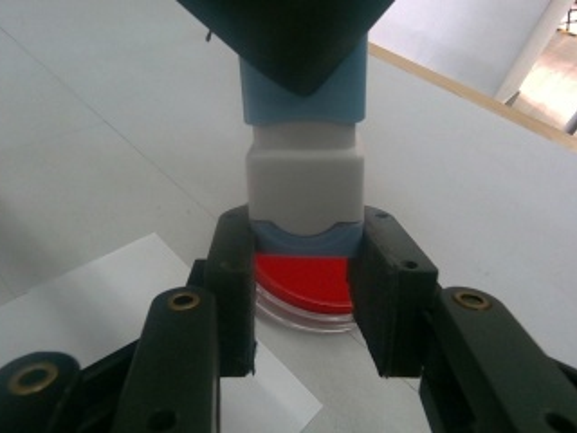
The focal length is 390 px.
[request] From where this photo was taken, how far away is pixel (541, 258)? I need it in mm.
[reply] Roughly 229mm
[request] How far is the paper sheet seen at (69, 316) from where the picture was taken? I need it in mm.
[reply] Roughly 144mm
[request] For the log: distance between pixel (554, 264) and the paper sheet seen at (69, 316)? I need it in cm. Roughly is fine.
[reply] Roughly 25cm
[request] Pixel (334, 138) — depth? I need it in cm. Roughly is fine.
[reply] Roughly 8cm
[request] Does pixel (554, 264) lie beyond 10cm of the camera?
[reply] Yes
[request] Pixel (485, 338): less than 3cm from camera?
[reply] No
